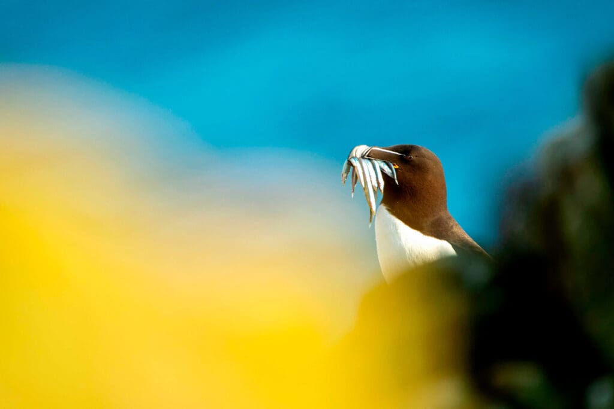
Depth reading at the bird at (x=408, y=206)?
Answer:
approximately 105.2 cm
